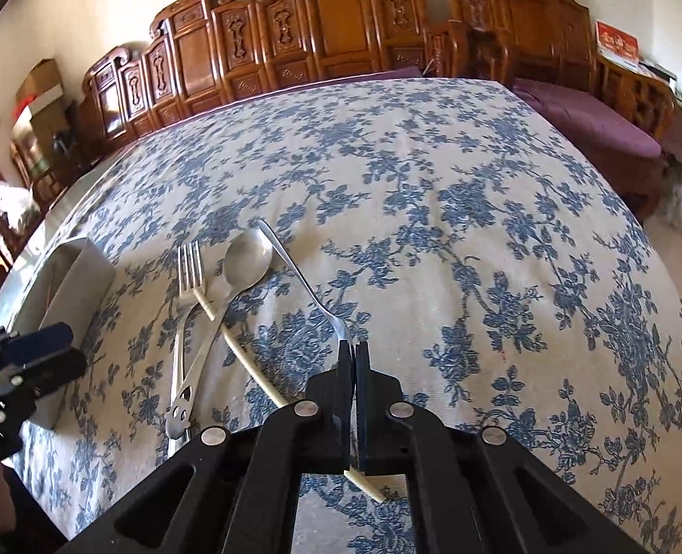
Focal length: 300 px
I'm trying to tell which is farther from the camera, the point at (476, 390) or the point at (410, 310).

the point at (410, 310)

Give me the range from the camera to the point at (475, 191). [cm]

23.7 cm

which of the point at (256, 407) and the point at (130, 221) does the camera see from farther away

the point at (130, 221)

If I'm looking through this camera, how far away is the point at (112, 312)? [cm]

22.5 cm

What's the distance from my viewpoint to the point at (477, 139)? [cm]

30.0 cm

